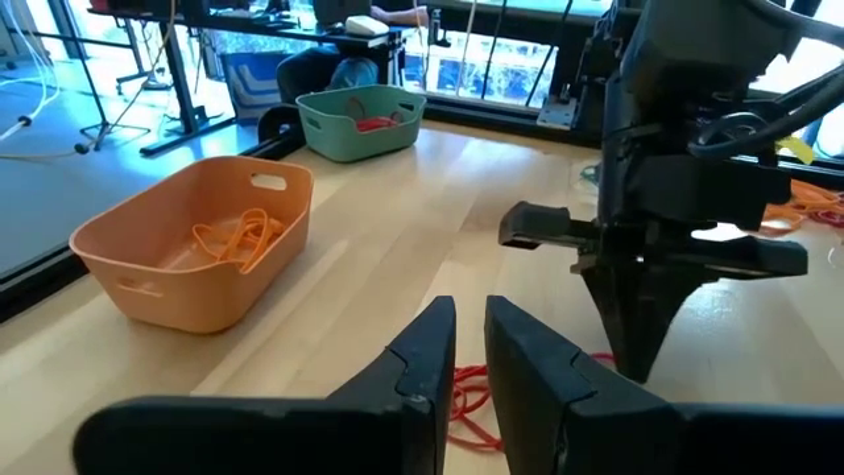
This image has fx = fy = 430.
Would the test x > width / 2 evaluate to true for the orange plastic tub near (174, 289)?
No
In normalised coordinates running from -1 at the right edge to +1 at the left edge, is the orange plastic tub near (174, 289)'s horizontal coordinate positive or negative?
Positive
